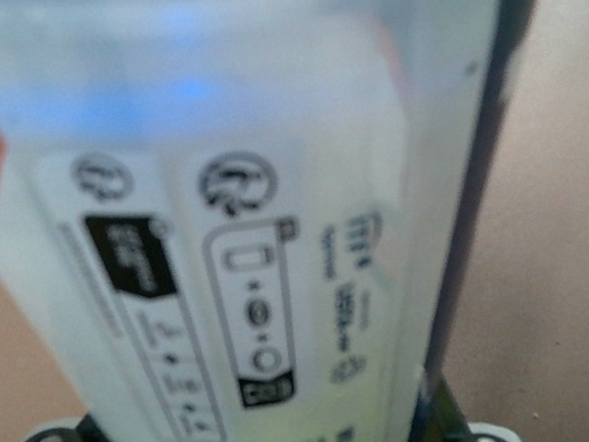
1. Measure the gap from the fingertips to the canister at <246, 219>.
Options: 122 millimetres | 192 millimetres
122 millimetres
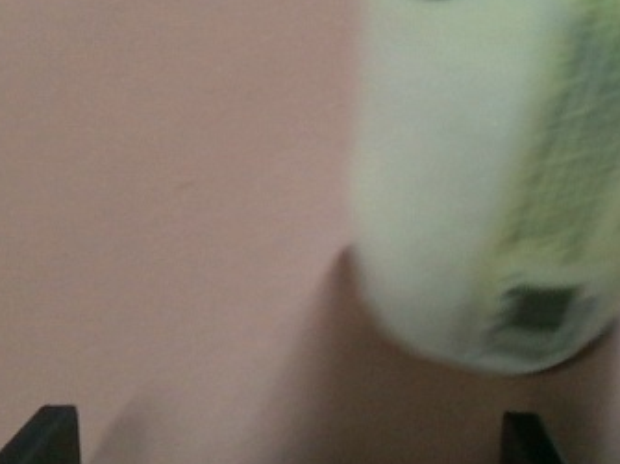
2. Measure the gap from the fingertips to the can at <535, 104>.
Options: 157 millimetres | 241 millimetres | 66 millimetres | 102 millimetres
102 millimetres
